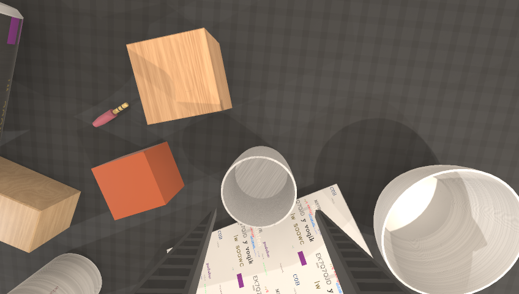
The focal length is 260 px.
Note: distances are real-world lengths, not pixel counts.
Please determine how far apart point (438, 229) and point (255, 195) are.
15.8 cm
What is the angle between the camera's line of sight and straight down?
11 degrees
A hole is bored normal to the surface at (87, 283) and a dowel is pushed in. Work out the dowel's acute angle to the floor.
0 degrees
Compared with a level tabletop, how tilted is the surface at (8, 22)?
80 degrees
